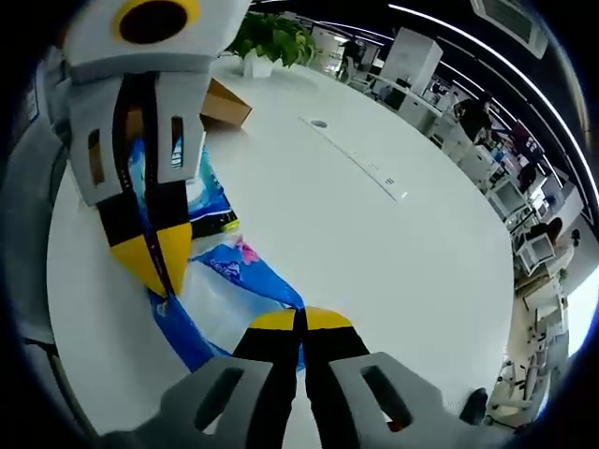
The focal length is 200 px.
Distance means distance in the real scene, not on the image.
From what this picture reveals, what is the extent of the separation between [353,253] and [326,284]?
2.23 inches

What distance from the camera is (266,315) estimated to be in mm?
94

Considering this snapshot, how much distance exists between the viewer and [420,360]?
0.519ft

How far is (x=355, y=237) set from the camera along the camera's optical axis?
24.5 centimetres

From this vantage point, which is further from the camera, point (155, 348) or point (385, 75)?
point (385, 75)

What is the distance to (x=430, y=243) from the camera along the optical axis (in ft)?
0.906

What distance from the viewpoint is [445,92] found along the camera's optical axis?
3647 millimetres

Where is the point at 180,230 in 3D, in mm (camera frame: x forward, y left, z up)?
(93, 65, -5)

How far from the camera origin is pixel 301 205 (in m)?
0.255

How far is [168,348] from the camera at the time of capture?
0.119 metres

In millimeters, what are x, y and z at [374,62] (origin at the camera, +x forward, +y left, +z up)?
(3834, -2052, 4387)

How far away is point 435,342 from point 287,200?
0.279 meters

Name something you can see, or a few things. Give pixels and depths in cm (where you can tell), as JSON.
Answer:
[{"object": "table", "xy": [374, 243], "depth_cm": 24.7}, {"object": "tissue pack", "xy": [225, 281], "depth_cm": 13.1}, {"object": "potted plant", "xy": [271, 37]}, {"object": "brown cardboard shoe box", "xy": [225, 103], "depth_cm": 25.6}, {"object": "cable port", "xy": [318, 124]}]

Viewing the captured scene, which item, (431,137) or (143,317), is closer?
(143,317)

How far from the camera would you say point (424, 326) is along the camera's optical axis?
187 mm

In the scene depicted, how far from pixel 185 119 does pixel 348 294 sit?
0.208 metres

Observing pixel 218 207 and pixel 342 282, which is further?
pixel 342 282

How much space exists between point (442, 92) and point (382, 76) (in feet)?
6.438
